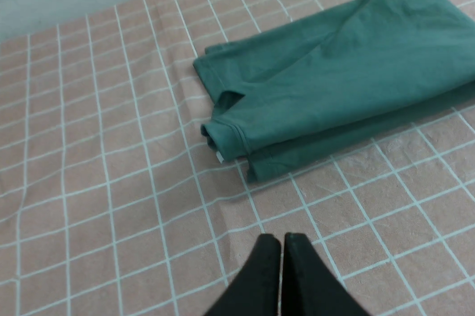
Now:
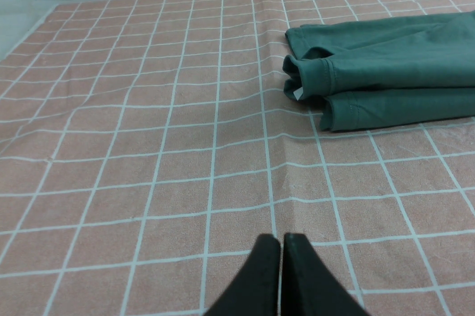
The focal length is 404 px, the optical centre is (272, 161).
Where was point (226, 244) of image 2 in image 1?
out of view
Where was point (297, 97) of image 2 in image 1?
[220, 160]
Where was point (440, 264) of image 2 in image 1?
[362, 301]
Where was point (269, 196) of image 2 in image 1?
[221, 269]
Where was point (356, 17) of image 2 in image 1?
[256, 24]
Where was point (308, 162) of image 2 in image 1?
[246, 222]
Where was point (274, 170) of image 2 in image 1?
[219, 240]
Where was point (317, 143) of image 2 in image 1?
[249, 198]
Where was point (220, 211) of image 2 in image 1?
[184, 295]
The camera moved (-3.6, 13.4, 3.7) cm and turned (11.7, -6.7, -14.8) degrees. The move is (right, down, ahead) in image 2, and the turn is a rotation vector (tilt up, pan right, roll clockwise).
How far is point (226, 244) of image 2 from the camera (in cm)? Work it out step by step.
In image 1: out of view, so can't triangulate
Depth by eye ~ 28.0 cm
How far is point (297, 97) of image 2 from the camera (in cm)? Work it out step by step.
In image 1: (220, 160)
Lens distortion: small
Corrected for the turn = (220, 160) rotated by (-11.7, 6.7, 14.8) degrees = (258, 235)
Shift in y = 235 - 97 = 138 px
Pixels from centre = 235 - 161 = 74 px
Depth = (focal length * move down - pixels from centre * move ahead) / shift = (404 * 13.4 - 74 * 3.7) / 138 = (5413.6 - 273.8) / 138 = 5139.8 / 138 = 37.2 cm
